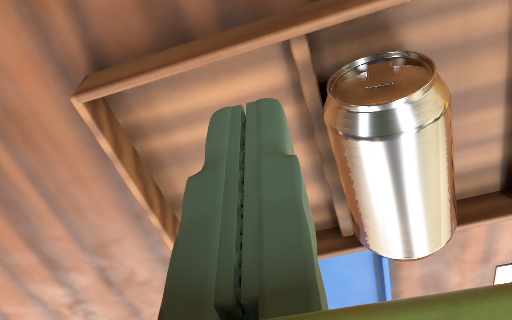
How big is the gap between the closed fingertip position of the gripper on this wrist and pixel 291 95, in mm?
112

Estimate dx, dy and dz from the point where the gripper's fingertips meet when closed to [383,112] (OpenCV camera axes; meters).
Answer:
(0.061, -0.002, 0.046)

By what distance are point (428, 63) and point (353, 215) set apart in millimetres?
100

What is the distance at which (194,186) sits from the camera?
0.094m

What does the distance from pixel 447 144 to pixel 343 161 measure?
0.053 m

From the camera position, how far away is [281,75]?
0.800ft

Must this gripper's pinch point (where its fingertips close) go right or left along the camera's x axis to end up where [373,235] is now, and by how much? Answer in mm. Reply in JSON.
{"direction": "right", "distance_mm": 73}

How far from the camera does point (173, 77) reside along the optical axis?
244 mm

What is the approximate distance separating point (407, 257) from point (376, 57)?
121 mm

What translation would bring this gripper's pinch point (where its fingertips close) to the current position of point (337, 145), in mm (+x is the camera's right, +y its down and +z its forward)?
(45, 12, 72)

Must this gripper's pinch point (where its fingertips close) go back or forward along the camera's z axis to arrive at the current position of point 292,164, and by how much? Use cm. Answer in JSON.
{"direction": "back", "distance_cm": 5.3}

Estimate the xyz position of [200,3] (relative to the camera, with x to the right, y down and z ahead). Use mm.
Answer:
(-31, -87, 223)

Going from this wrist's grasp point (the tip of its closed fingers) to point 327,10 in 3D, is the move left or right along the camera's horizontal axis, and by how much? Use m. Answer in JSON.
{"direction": "right", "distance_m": 0.037}

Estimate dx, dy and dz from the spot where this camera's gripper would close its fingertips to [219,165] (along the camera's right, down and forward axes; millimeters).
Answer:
(-8, 21, -46)

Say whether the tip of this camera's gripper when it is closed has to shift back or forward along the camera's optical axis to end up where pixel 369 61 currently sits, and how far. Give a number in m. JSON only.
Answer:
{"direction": "forward", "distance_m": 0.086}

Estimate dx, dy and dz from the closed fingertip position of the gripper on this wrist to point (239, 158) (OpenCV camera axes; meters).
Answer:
(-0.003, 0.020, -0.044)

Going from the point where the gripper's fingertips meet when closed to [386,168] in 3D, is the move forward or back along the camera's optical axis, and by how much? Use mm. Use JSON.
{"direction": "forward", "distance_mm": 60}

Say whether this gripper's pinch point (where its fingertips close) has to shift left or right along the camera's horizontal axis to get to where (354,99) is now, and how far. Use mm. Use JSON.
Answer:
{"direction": "right", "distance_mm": 51}

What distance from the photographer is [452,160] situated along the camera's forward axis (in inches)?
8.67

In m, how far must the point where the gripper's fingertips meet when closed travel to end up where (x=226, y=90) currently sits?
0.109
